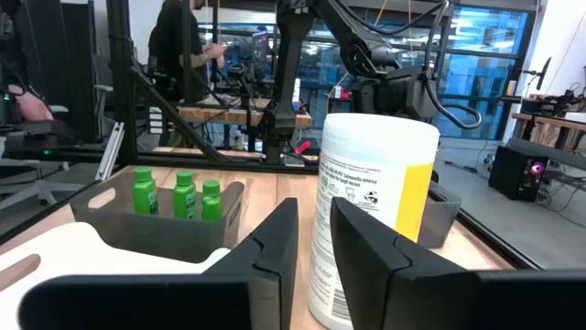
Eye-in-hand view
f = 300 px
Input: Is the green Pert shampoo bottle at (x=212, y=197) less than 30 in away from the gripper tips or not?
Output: yes
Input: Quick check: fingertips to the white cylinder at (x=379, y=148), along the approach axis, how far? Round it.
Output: 13 cm
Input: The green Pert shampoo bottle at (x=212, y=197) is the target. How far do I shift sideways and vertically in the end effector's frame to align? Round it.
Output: left: 12 cm, down: 13 cm
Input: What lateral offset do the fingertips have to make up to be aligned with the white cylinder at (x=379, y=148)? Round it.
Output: right: 6 cm
